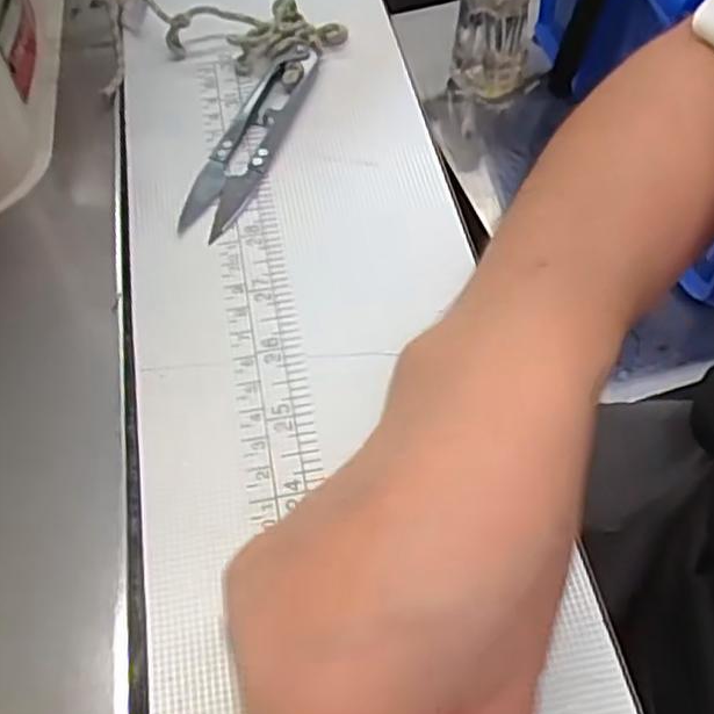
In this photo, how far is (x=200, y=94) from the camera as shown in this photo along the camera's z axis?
338 millimetres

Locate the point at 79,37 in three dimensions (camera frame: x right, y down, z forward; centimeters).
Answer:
(-12.3, -14.2, 35.8)

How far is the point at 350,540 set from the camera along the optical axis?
16.6cm

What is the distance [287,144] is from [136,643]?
0.611ft

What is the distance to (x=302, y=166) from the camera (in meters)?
0.310

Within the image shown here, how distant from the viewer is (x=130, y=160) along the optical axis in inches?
12.44

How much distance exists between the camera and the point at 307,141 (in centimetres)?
31.7

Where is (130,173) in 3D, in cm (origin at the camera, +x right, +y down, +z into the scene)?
(-8.7, -7.1, 31.3)

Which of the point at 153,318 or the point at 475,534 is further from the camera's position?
the point at 153,318

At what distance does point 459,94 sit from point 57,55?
1.449ft

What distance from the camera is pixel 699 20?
272mm

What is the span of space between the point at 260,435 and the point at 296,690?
11.1 centimetres

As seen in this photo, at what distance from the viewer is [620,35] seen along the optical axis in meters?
0.634

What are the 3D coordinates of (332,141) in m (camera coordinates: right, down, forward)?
(-0.010, -0.085, 0.318)

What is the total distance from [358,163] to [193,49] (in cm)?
10.1

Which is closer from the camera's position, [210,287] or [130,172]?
[210,287]

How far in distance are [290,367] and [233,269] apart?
4.7 cm

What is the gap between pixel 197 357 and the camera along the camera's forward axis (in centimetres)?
26.6

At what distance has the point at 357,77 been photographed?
13.48 inches

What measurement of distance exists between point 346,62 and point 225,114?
0.059 metres

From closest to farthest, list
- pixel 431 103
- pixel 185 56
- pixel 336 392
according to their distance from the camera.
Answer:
pixel 336 392 < pixel 185 56 < pixel 431 103

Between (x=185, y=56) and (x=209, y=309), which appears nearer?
(x=209, y=309)

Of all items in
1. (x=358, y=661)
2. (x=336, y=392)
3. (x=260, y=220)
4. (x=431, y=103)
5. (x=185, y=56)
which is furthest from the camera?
(x=431, y=103)
